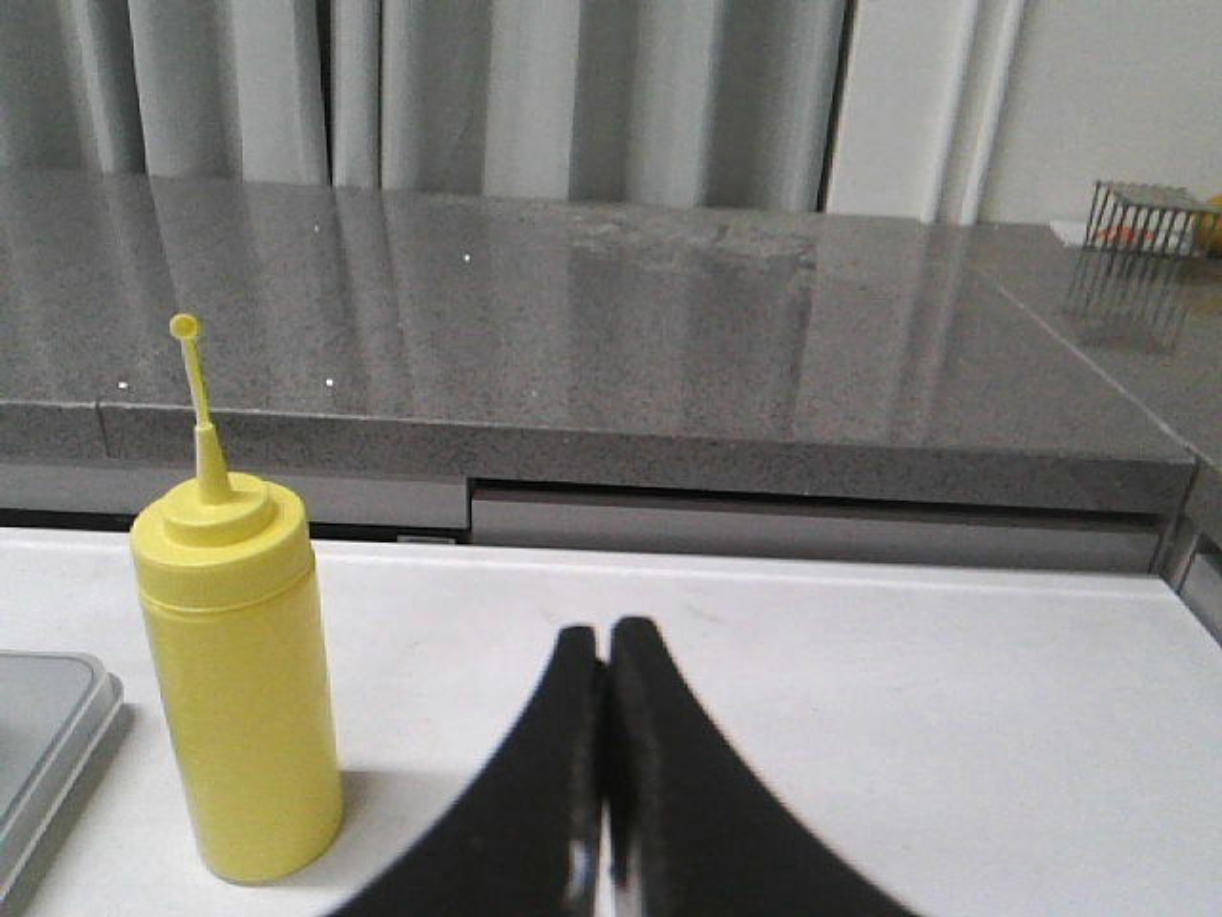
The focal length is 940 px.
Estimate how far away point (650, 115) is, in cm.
113.8
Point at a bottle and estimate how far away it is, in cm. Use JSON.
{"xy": [222, 553], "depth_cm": 32.7}
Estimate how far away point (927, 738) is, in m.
0.492
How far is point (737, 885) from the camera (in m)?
0.063
